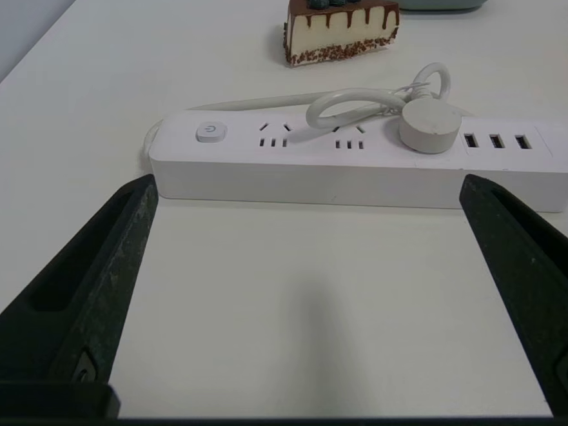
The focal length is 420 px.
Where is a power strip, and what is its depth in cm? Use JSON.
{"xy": [264, 159], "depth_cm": 22.5}
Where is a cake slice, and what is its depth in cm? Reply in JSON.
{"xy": [333, 33], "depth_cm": 33.8}
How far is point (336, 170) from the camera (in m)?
0.222
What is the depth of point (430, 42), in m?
0.378
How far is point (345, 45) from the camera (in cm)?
35.0
